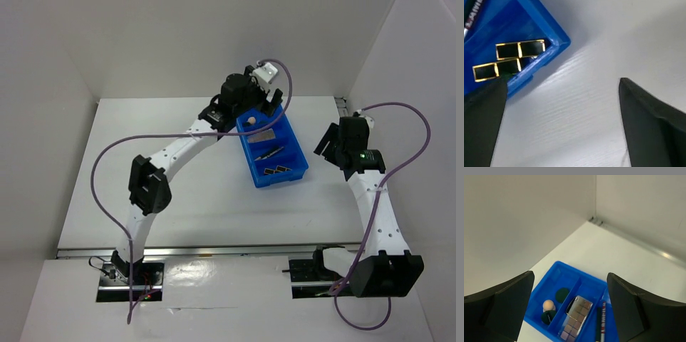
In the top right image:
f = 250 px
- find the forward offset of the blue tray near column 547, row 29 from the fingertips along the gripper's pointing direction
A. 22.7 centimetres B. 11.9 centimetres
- B
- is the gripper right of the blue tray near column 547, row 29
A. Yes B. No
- A
